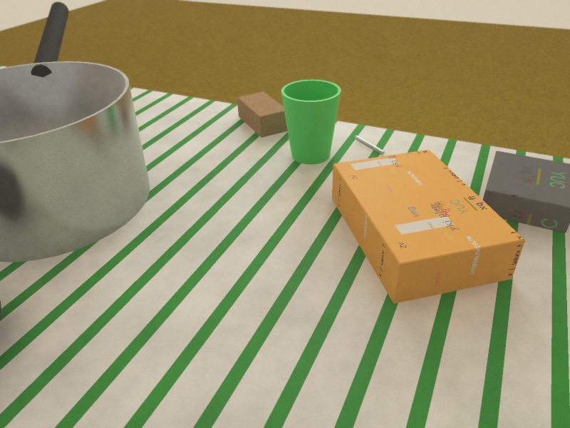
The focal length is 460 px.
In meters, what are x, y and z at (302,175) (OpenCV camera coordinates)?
(0.020, -0.043, 0.518)

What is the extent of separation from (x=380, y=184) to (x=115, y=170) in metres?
0.241

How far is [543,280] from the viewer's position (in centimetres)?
37.4

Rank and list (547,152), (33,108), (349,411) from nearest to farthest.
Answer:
1. (349,411)
2. (33,108)
3. (547,152)

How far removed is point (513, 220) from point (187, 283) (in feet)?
1.002

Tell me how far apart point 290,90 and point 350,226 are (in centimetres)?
18.8

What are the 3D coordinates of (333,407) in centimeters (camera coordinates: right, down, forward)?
(3.0, 12.1, 29.0)

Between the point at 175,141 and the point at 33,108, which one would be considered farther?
the point at 175,141

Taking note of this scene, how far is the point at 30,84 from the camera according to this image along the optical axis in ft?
1.669

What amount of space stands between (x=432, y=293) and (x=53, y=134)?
320 millimetres

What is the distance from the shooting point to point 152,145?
589 mm

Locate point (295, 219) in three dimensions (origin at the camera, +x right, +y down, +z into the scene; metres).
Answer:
(0.010, 0.005, 0.451)

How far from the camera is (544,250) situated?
403 millimetres

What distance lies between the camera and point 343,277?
384 millimetres

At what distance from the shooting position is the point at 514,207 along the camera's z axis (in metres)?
0.430

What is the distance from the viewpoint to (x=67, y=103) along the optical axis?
0.528 metres

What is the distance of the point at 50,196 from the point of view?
1.264 feet

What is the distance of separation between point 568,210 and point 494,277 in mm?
107

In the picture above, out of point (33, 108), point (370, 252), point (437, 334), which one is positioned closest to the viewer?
point (437, 334)

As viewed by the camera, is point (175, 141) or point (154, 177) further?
point (175, 141)

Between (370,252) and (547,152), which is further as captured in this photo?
(547,152)

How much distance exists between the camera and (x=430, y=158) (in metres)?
0.456
